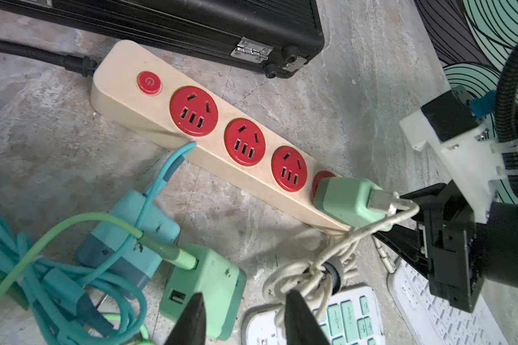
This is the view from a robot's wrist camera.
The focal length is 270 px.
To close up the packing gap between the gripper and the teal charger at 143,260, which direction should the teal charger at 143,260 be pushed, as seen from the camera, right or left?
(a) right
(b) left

a

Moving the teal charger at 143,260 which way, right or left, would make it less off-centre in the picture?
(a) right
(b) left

a

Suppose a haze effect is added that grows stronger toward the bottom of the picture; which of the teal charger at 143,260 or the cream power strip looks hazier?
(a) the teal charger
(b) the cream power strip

a

